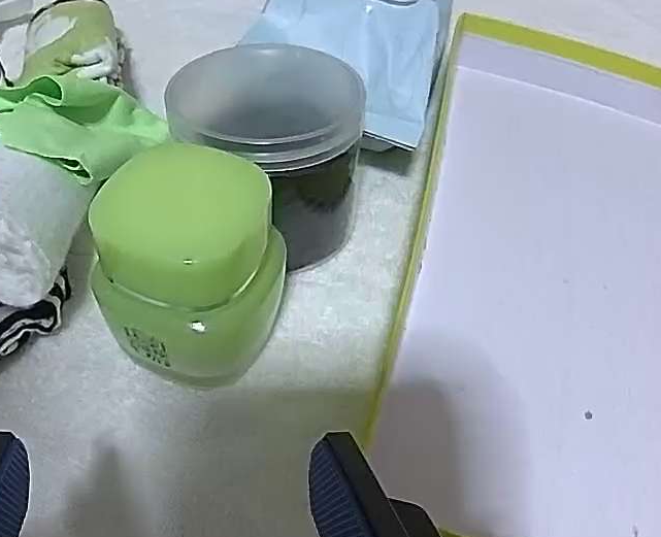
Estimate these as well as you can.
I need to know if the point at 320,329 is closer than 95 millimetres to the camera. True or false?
false
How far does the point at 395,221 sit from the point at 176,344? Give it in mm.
113 millimetres
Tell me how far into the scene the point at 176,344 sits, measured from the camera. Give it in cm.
17.5 centimetres
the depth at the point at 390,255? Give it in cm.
24.2 centimetres
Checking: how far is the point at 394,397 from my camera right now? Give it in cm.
19.7 centimetres
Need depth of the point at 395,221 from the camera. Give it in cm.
25.4 centimetres
